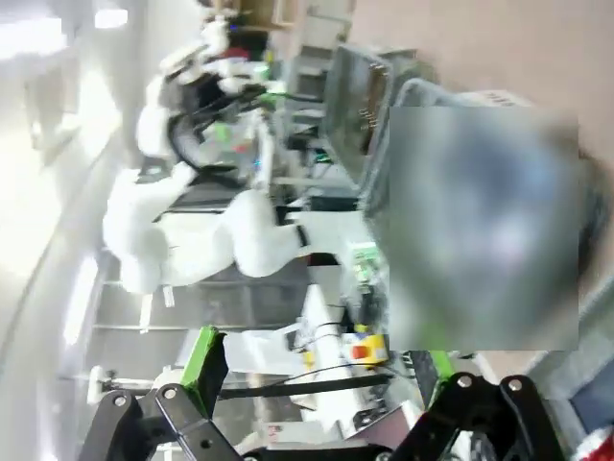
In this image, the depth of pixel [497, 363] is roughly 0.36 metres.
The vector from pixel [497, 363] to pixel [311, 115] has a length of 2.00 metres.
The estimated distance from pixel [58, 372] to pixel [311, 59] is 2.96 metres.
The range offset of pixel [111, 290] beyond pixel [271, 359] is 2.02 metres.
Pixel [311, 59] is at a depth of 2.16 metres.
